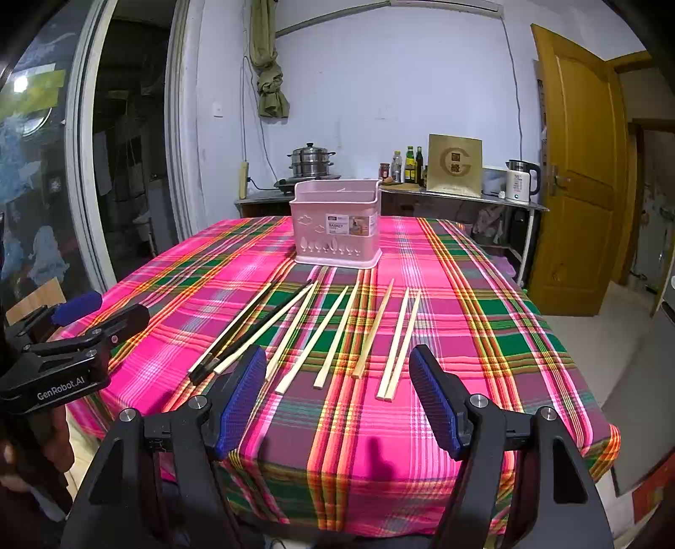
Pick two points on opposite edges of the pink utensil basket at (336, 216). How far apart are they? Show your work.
Physical span ≈ 14.5 cm
Opposite edges: (293, 225), (379, 223)
Span in the image = √((379 − 293)² + (225 − 223)²) = 86 px
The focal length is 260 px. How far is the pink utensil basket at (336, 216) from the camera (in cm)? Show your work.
Distance from the camera = focal length × physical span ÷ span in the image = 260 × 14.5 ÷ 86 = 43.8 cm
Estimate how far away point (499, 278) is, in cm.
36.6
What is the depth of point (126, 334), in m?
0.123
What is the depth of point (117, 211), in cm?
217.3
